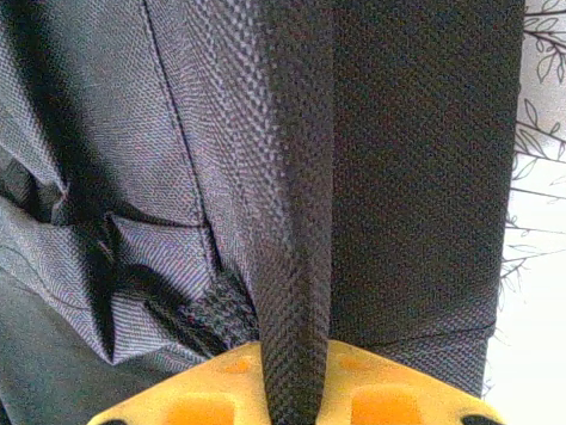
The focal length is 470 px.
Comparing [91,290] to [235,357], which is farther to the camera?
[91,290]

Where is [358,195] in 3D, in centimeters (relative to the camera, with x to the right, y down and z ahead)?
(1.8, -0.4, 10.8)

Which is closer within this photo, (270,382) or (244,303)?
(270,382)

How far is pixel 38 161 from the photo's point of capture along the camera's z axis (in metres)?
0.184

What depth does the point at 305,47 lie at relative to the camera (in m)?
0.064

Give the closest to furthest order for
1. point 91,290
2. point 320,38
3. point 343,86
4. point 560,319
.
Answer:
point 320,38 → point 343,86 → point 560,319 → point 91,290

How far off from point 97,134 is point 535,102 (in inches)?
5.62

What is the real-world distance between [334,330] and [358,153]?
4.4 cm

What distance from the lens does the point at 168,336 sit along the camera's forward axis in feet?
0.544

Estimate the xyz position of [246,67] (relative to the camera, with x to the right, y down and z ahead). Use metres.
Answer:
(-0.005, -0.020, 0.064)

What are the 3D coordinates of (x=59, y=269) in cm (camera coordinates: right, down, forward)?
(-8.8, 2.2, 18.4)

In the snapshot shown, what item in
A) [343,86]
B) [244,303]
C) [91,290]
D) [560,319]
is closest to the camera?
[343,86]

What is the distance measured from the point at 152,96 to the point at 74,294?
0.086 m

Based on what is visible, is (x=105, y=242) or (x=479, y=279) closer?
(x=479, y=279)

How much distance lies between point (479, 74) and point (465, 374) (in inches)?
3.06

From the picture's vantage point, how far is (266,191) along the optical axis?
0.069 meters

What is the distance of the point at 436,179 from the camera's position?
110 mm

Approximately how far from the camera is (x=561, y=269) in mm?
120

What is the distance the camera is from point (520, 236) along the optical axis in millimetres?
126

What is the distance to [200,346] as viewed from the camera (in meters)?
0.159

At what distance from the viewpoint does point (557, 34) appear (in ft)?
0.347

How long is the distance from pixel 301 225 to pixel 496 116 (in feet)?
0.216

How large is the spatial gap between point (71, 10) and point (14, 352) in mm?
185
